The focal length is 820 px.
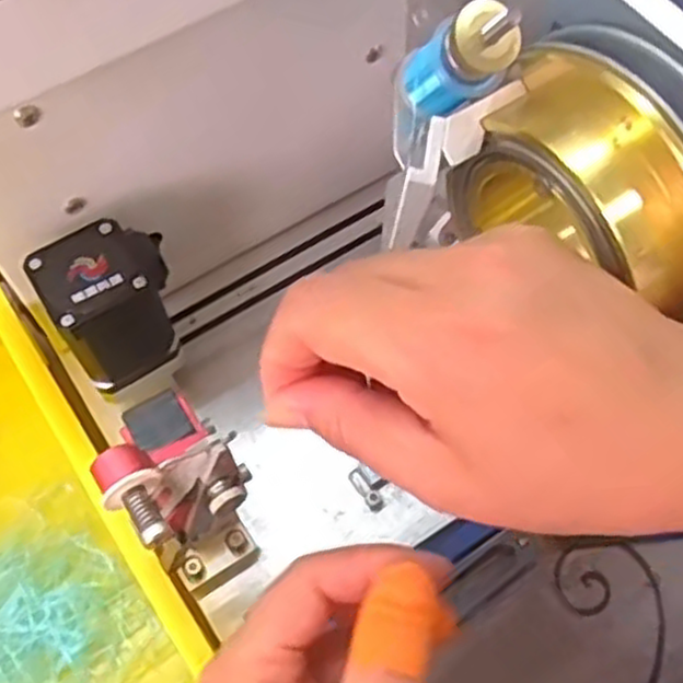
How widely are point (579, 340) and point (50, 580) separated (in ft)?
0.891

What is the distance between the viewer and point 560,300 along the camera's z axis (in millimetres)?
206

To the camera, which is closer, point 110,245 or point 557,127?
point 557,127

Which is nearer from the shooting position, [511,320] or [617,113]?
[511,320]

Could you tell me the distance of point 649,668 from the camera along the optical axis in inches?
13.96

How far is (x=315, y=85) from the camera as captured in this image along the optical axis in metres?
0.382

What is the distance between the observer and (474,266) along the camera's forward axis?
206mm

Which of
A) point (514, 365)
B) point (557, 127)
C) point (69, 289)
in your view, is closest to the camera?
point (514, 365)

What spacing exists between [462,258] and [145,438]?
0.128 metres

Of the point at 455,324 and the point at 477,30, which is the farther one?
the point at 477,30

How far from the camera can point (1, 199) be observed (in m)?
0.312

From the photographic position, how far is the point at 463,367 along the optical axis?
19.7 cm

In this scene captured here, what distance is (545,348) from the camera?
0.198 metres

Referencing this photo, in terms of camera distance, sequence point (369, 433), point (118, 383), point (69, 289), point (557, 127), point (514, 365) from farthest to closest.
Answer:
point (118, 383) > point (69, 289) > point (557, 127) > point (369, 433) > point (514, 365)

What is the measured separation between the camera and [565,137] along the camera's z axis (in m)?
0.260

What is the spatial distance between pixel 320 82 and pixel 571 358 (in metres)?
0.231

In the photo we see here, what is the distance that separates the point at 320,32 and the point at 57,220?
0.469 feet

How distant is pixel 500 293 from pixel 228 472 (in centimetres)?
10.5

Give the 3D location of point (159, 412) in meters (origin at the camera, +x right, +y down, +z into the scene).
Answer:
(-0.062, 0.024, 0.278)

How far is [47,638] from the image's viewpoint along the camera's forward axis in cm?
34.4

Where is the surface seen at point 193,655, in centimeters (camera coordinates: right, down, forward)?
(-5.3, 11.2, 29.1)

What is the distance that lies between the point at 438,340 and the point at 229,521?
0.190 m

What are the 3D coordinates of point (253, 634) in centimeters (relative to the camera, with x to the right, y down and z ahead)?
(-2.6, 8.5, 23.7)
